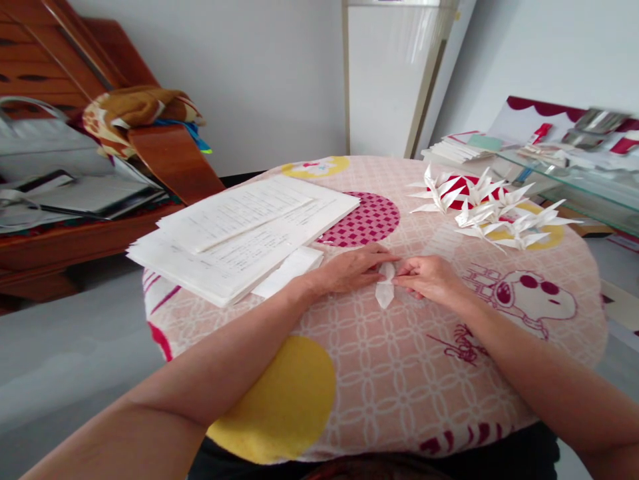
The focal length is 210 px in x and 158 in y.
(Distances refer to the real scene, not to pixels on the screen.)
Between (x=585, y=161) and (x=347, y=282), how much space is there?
3.082ft

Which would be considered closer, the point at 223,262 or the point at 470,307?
the point at 470,307

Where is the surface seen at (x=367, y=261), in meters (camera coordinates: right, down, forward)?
(0.069, 0.041, 0.292)

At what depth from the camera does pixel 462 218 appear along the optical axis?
39.4 cm

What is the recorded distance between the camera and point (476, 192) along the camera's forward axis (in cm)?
42.4

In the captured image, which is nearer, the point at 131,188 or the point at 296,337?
the point at 296,337

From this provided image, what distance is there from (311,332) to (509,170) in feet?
4.139

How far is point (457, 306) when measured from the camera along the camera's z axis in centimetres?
21.9

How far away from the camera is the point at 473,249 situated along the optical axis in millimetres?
350

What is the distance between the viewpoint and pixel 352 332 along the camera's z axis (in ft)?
0.897

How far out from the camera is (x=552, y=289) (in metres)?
0.261

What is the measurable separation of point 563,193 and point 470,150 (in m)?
0.565

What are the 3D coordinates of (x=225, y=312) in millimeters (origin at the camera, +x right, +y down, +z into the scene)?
(-128, 136, 334)

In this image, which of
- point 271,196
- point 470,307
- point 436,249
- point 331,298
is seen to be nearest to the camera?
point 470,307

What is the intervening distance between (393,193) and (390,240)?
8.26 inches

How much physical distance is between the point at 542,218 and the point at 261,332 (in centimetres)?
55.9

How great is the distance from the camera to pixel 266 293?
0.346m

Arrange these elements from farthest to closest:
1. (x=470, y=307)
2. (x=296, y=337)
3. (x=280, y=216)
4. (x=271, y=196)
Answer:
(x=271, y=196) → (x=280, y=216) → (x=296, y=337) → (x=470, y=307)

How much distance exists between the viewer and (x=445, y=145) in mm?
816

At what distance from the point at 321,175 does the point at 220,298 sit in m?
0.476

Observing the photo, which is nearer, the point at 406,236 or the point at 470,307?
the point at 470,307

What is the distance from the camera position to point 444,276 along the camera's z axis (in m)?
0.240

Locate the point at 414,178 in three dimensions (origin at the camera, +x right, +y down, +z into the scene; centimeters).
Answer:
(27.2, -23.4, 56.4)
